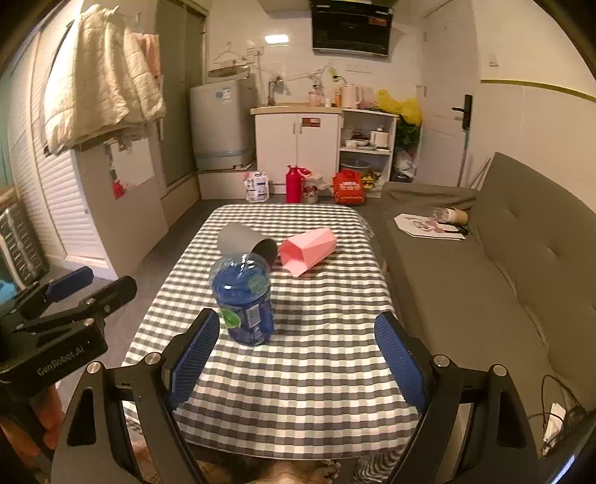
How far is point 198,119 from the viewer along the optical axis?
1.603 metres

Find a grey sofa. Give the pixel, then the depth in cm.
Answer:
(484, 283), 63.7 cm

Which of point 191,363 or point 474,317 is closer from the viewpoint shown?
point 191,363

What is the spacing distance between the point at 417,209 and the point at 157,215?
163.6 cm

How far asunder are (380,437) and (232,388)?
0.592 ft

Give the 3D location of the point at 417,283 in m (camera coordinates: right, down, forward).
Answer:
(0.388, 0.111, 0.669)

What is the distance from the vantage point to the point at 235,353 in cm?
27.2

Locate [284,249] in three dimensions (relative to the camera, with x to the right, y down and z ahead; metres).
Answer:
(-0.024, 0.000, 0.408)

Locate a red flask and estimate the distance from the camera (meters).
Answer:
(293, 184), 1.641 meters

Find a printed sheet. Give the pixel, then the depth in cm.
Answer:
(428,226), 96.2 cm

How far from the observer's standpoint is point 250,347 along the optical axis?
282 millimetres

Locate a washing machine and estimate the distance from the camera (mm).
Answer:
(220, 126), 1641 mm

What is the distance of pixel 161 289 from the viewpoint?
0.364 meters

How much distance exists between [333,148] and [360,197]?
18.75 inches

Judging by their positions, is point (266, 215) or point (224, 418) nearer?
point (224, 418)

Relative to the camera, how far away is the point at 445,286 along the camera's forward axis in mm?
648

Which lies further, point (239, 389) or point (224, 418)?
point (239, 389)

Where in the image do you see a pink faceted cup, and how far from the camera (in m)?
(308, 250), 0.376 m

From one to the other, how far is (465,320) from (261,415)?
625mm

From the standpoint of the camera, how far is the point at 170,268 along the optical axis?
46.95 inches

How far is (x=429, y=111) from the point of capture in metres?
1.520

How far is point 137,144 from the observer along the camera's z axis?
1066 millimetres

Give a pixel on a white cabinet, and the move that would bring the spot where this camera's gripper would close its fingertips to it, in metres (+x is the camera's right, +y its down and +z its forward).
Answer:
(298, 137), offset (0.000, -0.978, 1.640)
